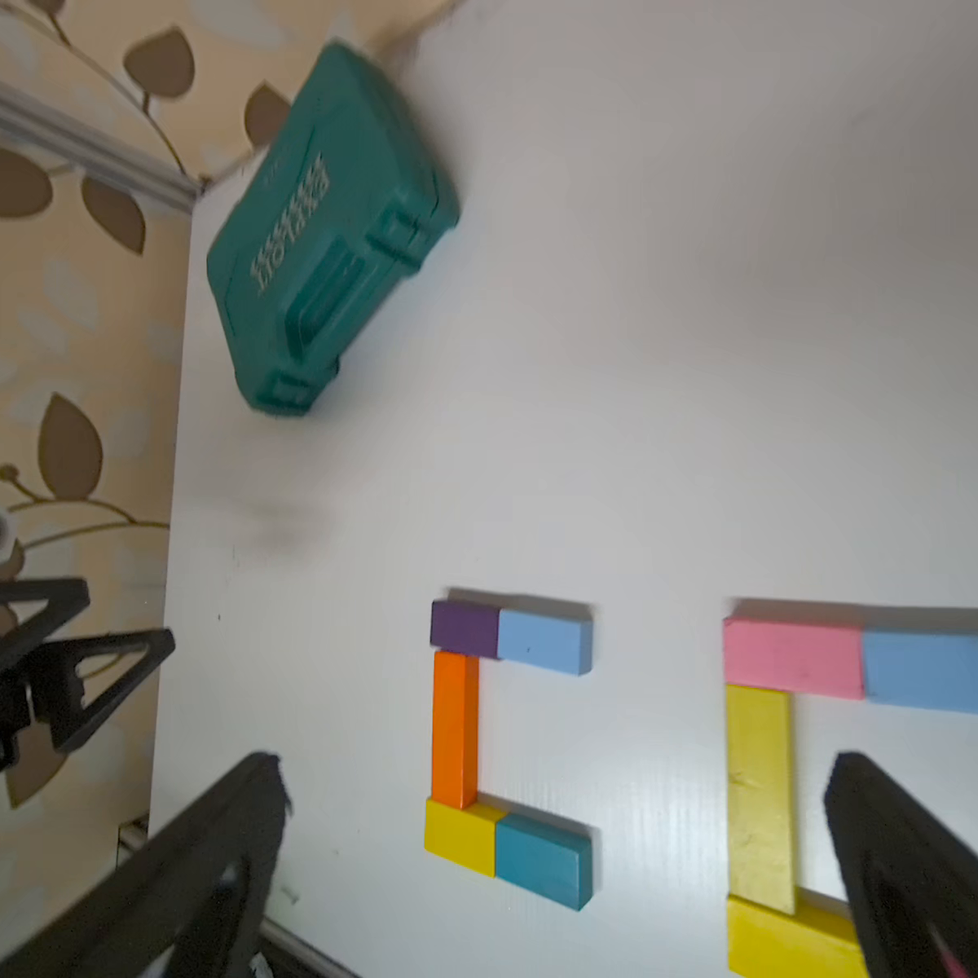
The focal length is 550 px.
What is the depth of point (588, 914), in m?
0.306
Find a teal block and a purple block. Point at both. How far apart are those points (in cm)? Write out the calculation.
Teal block: at (541, 853), depth ~ 31.0 cm
Purple block: at (465, 626), depth ~ 35.4 cm
Offset across the image ~ 12.0 cm
Depth offset = 35.4 - 31.0 = 4.4 cm
Distance = sqrt(offset across the image**2 + depth offset**2) = sqrt(12.0**2 + 4.4**2) = 12.8 cm
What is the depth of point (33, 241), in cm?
63.3
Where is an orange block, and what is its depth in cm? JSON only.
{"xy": [454, 731], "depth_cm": 35.4}
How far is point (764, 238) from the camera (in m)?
0.285
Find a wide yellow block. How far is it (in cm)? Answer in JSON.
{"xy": [780, 945], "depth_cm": 23.9}
